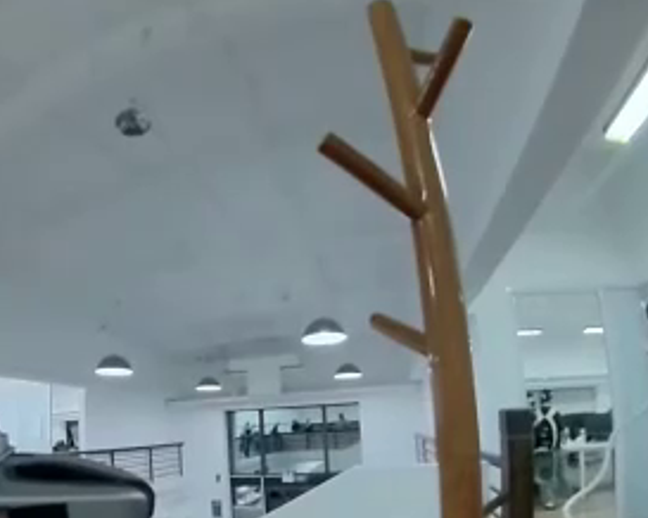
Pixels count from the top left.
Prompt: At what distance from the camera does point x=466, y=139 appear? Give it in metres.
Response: 1.961 metres.

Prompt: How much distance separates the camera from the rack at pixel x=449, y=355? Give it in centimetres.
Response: Around 24.5 centimetres.

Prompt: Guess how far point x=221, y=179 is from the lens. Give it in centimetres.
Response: Looks like 333.4 centimetres.

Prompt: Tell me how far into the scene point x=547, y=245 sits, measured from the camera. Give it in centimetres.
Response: Its depth is about 309.7 centimetres.

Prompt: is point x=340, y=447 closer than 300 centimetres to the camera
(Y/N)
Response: N.

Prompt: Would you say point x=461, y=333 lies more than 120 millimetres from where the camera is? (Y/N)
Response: Y.

